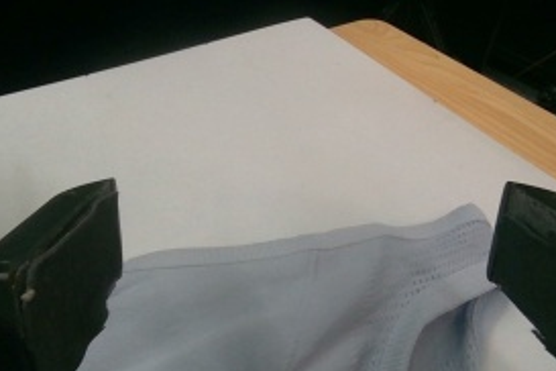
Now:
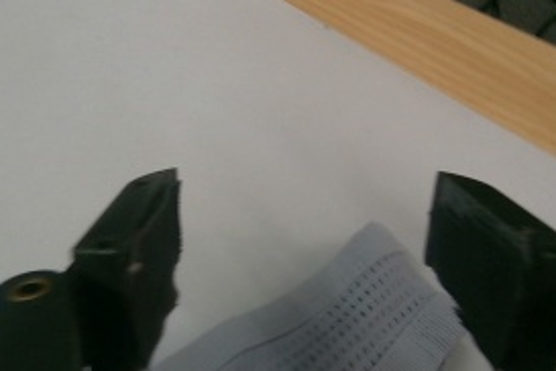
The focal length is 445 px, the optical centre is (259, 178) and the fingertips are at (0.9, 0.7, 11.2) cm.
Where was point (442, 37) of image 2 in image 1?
[520, 125]
